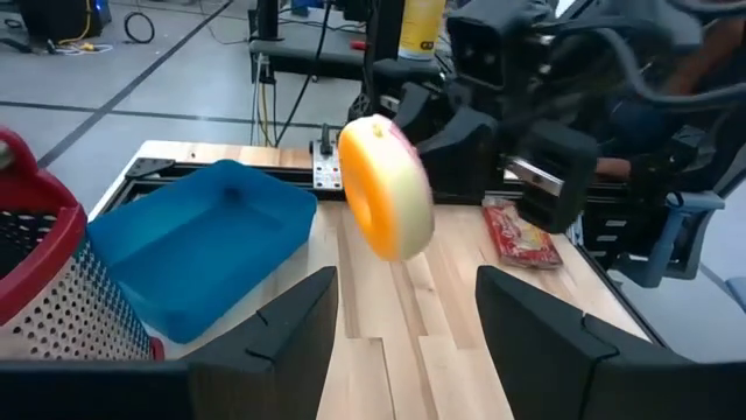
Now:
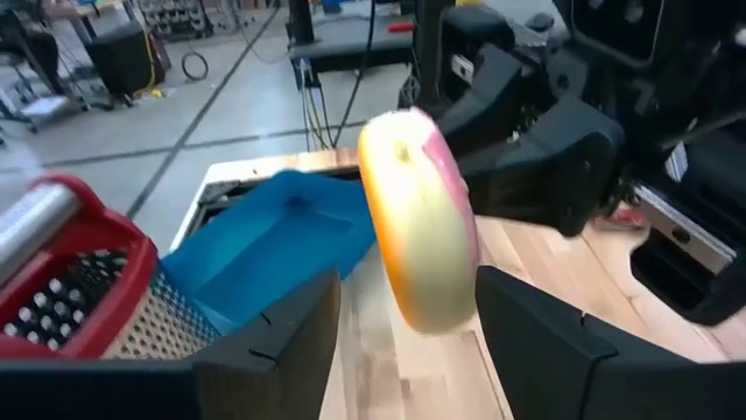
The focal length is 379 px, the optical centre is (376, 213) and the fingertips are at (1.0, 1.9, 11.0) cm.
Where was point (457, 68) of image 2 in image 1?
[385, 102]
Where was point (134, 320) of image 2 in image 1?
[53, 285]
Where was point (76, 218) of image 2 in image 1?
[4, 173]
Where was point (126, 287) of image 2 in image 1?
[51, 251]
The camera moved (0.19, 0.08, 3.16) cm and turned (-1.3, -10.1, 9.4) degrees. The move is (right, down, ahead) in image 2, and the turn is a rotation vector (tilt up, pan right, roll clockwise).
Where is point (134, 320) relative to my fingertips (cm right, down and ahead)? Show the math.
Match in image 1: (53, 285)
Lens distortion: small
With the camera's turn undone = (53, 285) rotated by (1.3, 10.1, -9.4) degrees = (168, 309)
Disparity in x = 168 - 134 = 34 px
Pixels from centre = 168 - 376 = -208 px
Depth = (focal length * move right - pixels from centre * move ahead) / disparity = (379 * 0.19 - (-208) * 3.16) / 34 = (72.01 - (-657.28)) / 34 = 729.29 / 34 = 21.4 cm
Right of the camera = (x - centre x) * depth / focal length = (134 - 376) * 21.4 / 379 = -13.7 cm
Down from the camera = (y - centre y) * depth / focal length = (320 - 213) * 21.4 / 379 = 6.0 cm
From the fingertips = (right, down, depth) - fingertips = (-13.7, 6.0, 21.4) - (1.0, 1.9, 11.0) = (-14.7, 4.1, 10.4) cm
Between the fingers? no
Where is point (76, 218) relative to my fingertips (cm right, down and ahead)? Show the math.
Match in image 1: (4, 173)
Lens distortion: small
With the camera's turn undone = (4, 173) rotated by (1.3, 10.1, -9.4) degrees = (115, 218)
Disparity in x = 115 - 76 = 39 px
Pixels from centre = 115 - 376 = -261 px
Depth = (focal length * move right - pixels from centre * move ahead) / disparity = (379 * 0.19 - (-261) * 3.16) / 39 = (72.01 - (-824.76)) / 39 = 896.77 / 39 = 23.0 cm
Right of the camera: about -18.5 cm
Down from the camera: about 0.3 cm
From the fingertips = (right, down, depth) - fingertips = (-18.5, 0.3, 23.0) - (1.0, 1.9, 11.0) = (-19.5, -1.6, 12.0) cm
Between the fingers? no
